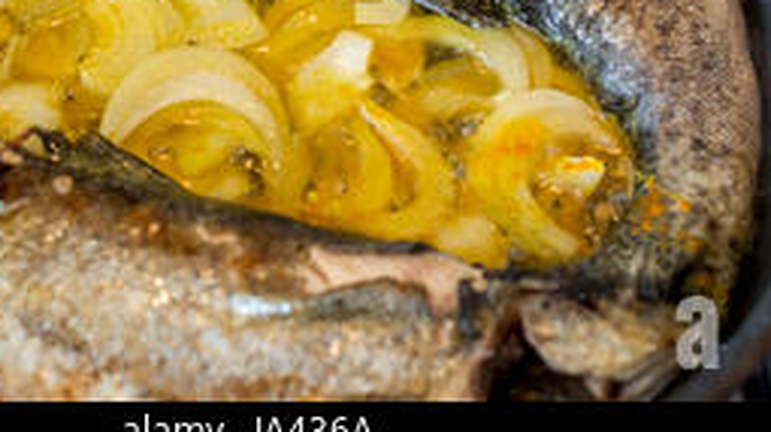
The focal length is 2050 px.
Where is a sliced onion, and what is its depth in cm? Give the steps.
Location: (213, 89)
Opposite edges: (131, 70), (303, 152)
Size in pixels = sqrt((303 - 131)^2 + (152 - 70)^2) = 191 px
True size: about 4.5 cm
Distance from the camera = focal length * true size / size in pixels = 2050 * 4.5 / 191 = 48.3 cm
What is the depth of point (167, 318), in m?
0.44
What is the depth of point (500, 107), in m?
0.49
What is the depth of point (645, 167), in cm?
47.2
